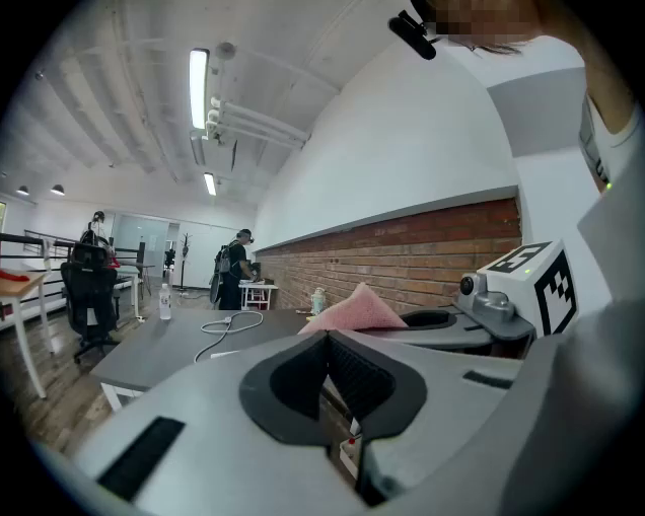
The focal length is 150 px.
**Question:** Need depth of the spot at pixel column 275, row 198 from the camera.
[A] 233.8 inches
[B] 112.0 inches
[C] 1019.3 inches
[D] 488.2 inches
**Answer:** [B]

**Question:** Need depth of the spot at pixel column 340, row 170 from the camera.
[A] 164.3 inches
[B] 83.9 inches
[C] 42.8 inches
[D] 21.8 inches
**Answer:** [C]

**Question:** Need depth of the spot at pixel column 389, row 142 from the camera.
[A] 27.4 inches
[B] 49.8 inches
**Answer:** [A]

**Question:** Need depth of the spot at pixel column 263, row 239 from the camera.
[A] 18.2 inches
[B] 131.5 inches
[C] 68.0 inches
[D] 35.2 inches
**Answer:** [B]

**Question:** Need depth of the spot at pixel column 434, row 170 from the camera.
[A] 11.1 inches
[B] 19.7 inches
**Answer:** [B]

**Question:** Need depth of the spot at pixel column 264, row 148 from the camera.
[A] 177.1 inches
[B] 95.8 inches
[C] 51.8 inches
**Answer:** [B]

